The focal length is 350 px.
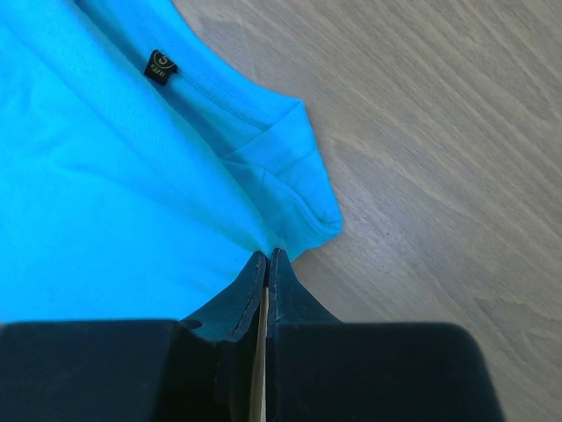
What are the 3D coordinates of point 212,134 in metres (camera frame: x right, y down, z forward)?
(-0.042, -0.048, 0.211)

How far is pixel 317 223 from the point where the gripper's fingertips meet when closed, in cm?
6.8

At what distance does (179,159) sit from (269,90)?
6.7 centimetres

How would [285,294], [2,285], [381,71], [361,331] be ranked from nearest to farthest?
[361,331]
[285,294]
[381,71]
[2,285]

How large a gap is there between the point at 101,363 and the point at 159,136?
0.555 feet

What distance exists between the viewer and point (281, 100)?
20.4cm

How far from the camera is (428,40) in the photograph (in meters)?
0.20

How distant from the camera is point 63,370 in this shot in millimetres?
31

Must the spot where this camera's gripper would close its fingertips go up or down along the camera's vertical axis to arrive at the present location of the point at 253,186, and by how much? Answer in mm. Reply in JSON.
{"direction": "up", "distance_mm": 35}

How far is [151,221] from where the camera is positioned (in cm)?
21.8

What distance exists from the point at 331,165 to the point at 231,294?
133 mm

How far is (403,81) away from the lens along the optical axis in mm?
202

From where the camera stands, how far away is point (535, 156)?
0.667 feet

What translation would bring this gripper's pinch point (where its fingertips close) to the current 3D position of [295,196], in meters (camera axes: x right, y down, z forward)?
(0.013, -0.029, 0.060)

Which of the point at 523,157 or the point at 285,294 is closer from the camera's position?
the point at 285,294

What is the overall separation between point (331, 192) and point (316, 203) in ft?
0.04

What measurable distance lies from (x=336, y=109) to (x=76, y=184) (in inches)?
6.58

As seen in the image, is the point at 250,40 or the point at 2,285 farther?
the point at 2,285

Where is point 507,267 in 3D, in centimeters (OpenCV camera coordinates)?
(13.9, 3.3, 21.2)

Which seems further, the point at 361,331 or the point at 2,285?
the point at 2,285

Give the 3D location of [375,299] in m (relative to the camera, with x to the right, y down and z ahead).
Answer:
(0.058, 0.054, 0.219)

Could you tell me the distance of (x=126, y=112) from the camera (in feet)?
0.60

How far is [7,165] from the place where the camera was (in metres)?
0.22

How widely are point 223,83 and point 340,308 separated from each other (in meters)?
0.15

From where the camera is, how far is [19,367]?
31mm

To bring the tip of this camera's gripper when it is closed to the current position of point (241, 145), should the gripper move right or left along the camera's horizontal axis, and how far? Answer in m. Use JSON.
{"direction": "left", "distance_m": 0.020}

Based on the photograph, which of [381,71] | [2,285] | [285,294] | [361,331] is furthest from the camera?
[2,285]
